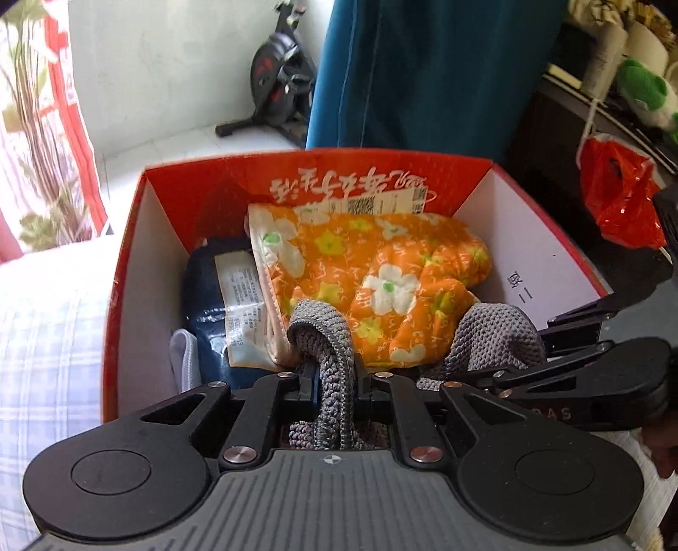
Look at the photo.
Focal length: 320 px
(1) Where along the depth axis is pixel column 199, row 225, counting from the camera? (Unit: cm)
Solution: 22.8 centimetres
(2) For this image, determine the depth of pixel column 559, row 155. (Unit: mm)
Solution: 468 millimetres
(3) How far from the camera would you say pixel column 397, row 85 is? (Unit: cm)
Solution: 31.0 centimetres
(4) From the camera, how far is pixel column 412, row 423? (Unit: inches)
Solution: 2.8 inches
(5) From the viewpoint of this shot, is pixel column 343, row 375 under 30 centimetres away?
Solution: yes
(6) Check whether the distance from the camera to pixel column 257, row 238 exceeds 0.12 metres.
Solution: yes
